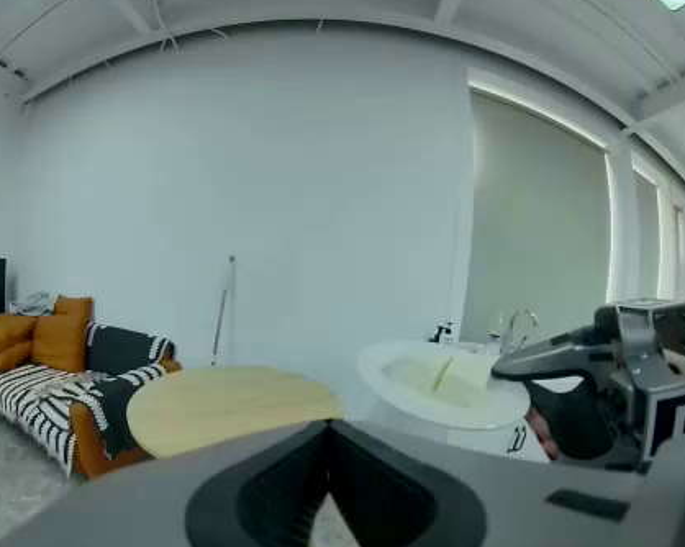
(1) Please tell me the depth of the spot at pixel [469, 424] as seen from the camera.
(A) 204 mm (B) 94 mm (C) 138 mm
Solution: (C)
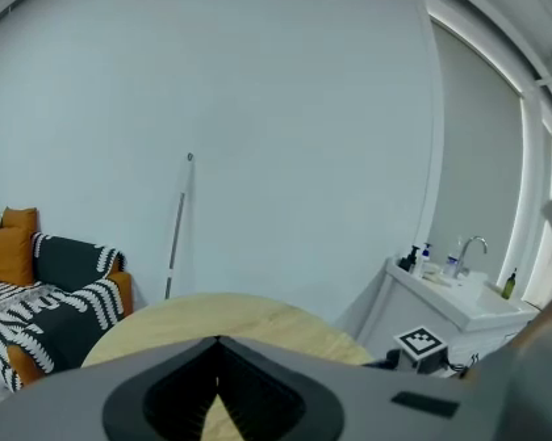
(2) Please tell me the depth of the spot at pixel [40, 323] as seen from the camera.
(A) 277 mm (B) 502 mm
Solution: (A)
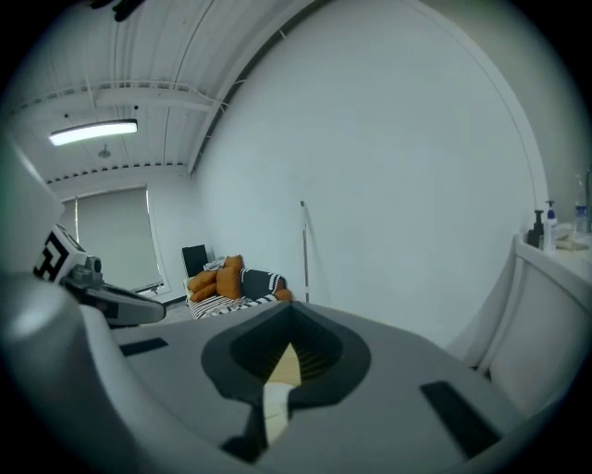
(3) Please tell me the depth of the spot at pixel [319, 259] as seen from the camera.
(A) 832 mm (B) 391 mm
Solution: (A)
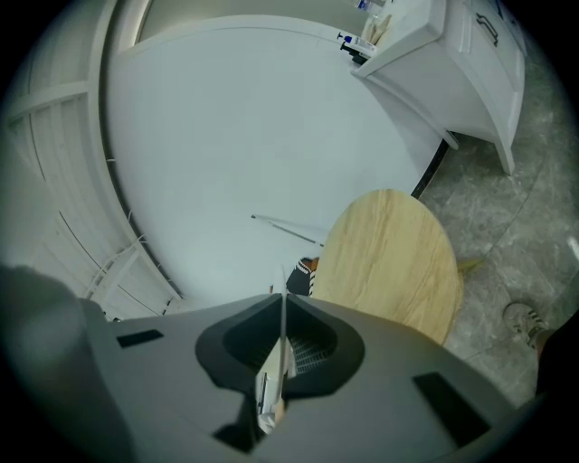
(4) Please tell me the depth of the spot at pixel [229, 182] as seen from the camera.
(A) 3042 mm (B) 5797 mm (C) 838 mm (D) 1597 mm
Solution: (C)
